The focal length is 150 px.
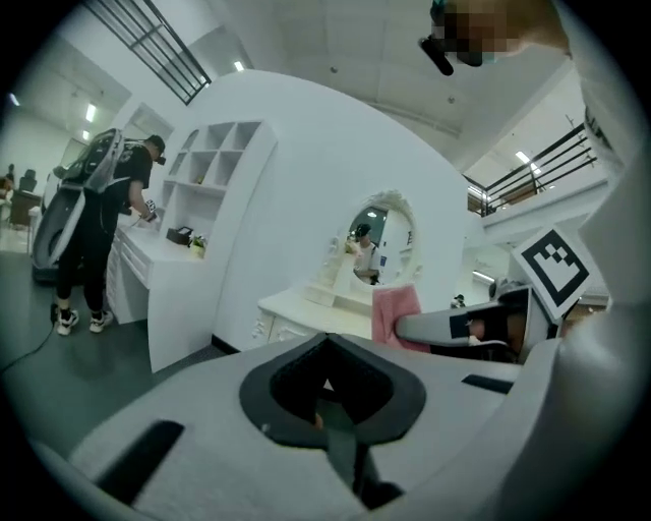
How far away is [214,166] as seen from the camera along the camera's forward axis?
3.062 ft

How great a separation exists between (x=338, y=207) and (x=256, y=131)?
861mm

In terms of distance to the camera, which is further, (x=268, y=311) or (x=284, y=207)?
(x=284, y=207)

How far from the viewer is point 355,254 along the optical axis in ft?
2.90

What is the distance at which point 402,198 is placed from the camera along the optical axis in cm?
95.0

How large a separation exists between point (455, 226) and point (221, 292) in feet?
6.14

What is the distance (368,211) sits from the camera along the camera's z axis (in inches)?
40.71

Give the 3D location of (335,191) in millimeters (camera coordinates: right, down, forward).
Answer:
(73, -465, 1045)

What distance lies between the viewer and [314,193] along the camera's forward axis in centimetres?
106.3

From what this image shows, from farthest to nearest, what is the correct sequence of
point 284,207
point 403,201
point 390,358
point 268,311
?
point 284,207 > point 403,201 > point 268,311 > point 390,358

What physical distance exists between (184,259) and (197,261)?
0.10 m

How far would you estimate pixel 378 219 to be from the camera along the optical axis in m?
1.03

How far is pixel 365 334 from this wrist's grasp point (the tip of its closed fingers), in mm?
561

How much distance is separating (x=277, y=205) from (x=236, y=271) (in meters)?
0.60

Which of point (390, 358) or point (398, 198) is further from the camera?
point (398, 198)

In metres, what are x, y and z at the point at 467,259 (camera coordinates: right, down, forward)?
(2.532, 0.061, 2.137)

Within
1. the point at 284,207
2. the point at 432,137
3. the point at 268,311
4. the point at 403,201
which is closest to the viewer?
the point at 268,311

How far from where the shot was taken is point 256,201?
1113mm

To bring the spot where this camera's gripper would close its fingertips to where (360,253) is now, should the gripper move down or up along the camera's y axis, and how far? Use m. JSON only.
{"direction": "up", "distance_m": 0.070}

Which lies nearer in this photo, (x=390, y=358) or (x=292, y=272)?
(x=390, y=358)

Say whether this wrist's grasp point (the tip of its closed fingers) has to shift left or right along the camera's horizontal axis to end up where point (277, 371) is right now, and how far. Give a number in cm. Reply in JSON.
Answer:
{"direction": "left", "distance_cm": 3.0}

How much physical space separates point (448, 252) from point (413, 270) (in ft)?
1.00

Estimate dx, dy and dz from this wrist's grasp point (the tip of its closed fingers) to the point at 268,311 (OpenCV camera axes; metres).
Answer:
(-0.246, 0.178, 0.485)

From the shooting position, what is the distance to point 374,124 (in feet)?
3.41

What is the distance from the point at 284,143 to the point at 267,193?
0.50 metres

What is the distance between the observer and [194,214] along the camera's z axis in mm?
1200

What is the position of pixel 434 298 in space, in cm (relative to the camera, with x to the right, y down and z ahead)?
(73.6, 28.3, 87.8)
